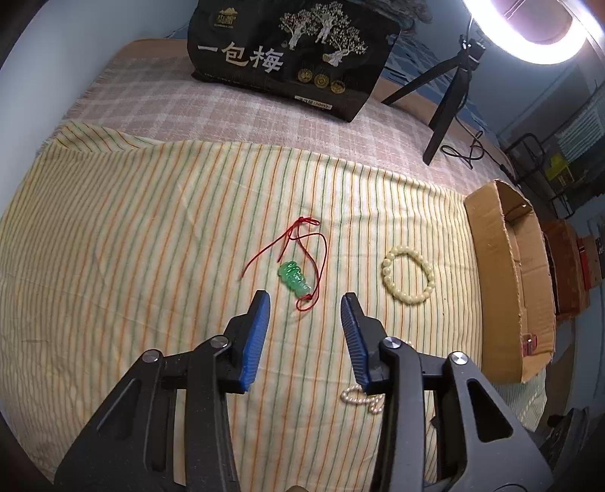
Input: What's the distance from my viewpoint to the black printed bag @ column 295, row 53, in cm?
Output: Around 19.4 cm.
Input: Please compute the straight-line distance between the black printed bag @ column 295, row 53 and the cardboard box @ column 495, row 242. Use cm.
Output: Around 31.0 cm.
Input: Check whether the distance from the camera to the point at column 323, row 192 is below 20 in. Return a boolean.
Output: True
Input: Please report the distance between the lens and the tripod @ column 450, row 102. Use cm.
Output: Around 22.6 cm.
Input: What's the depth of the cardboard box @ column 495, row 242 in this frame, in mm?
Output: Around 202 mm.
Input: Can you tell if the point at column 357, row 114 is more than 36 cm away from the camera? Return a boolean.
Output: False
